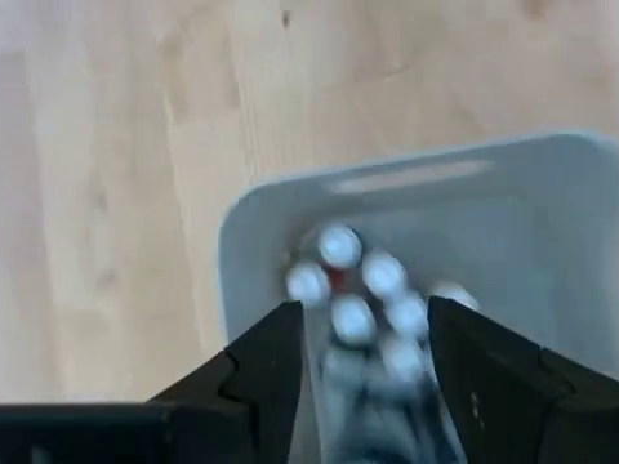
I need the actual distance from the spot at pixel (41,343) to the spot at pixel (605,233), not the on-screen one. Use a full sentence.
From the spot at pixel (41,343) to the spot at pixel (605,233) it is 31.5 centimeters.

Range to the spot at pixel (255,271)? Use a full sentence.
The spot at pixel (255,271) sits 17.0 centimeters from the camera.

Say the depth of the spot at pixel (41,343). Use a full sentence.
From the lens, the spot at pixel (41,343) is about 25.8 centimeters away.

Can you tell how far the spot at pixel (610,361) is from the camera? Use a full sentence.
The range from the camera to the spot at pixel (610,361) is 18.1 centimeters.

What's the depth of the spot at pixel (525,23) in this frame? Use a full sentence.
The spot at pixel (525,23) appears at a camera distance of 19.8 centimeters.

In this picture, how far from the camera is the spot at pixel (605,233)? Use a full sentence.
The distance between the lens and the spot at pixel (605,233) is 18.5 centimeters.

Please tell me the depth of the spot at pixel (381,130) as seen from the camera. Use a full sentence.
From where the picture was taken, the spot at pixel (381,130) is about 21.3 centimeters away.

